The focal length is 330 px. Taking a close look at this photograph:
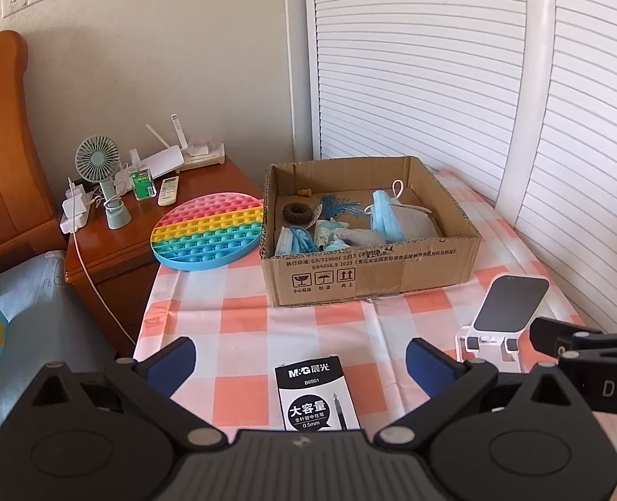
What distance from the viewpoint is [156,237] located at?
1.609 feet

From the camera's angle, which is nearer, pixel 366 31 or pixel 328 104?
pixel 366 31

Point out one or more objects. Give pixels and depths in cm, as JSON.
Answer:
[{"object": "blue tassel", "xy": [340, 205], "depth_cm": 52.7}, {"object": "open cardboard box", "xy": [375, 271], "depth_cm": 35.8}, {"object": "wooden nightstand", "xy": [129, 232], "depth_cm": 63.6}, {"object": "blue pillow", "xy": [33, 293], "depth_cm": 51.8}, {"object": "small green fan", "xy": [101, 179], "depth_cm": 59.7}, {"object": "grey cloth pouch", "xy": [417, 225], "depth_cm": 41.8}]

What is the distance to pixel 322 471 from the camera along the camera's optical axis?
49mm

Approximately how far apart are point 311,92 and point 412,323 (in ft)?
3.034

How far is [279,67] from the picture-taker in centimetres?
95.1

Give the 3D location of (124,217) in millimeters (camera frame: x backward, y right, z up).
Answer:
(-656, -415, 79)

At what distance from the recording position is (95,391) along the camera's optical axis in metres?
0.074

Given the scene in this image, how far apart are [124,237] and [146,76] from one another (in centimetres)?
50.2

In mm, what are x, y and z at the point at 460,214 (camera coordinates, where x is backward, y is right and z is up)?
(-390, 196, 48)

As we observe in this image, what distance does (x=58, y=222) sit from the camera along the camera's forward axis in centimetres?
63.5

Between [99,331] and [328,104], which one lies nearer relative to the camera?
[99,331]

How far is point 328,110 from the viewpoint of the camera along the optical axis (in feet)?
3.243

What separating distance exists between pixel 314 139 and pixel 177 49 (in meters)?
0.574

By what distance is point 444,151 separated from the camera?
2.128 feet

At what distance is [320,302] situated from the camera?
0.382m

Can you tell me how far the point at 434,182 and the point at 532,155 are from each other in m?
0.189
